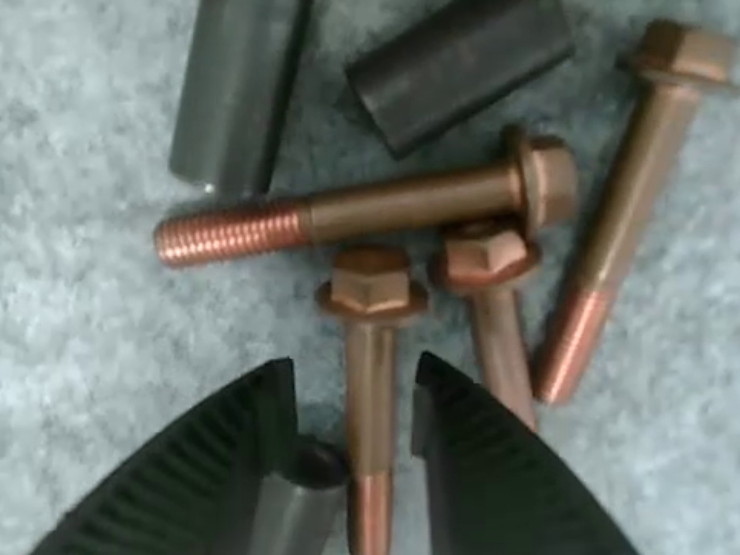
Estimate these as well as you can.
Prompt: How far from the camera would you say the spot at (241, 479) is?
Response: Estimated at 103 mm.

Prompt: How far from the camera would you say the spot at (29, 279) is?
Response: Estimated at 132 mm.

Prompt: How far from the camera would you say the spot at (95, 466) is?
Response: Estimated at 149 mm.

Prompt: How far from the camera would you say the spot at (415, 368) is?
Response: Estimated at 147 mm.

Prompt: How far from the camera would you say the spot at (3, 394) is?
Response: Estimated at 140 mm.

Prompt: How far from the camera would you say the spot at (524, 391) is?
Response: Estimated at 141 mm.

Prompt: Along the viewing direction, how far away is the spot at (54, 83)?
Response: The spot at (54, 83) sits about 119 mm away.

